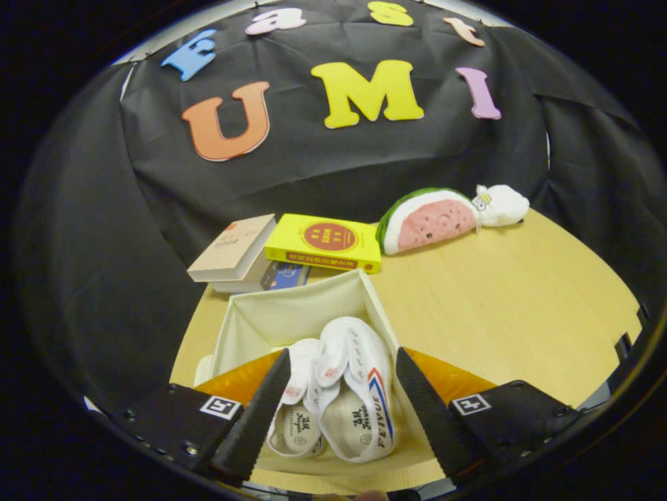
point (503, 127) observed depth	592 mm
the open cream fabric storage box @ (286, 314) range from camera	305 mm
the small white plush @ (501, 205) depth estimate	496 mm
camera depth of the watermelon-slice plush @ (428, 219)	496 mm
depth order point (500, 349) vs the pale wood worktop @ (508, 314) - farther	the pale wood worktop @ (508, 314)
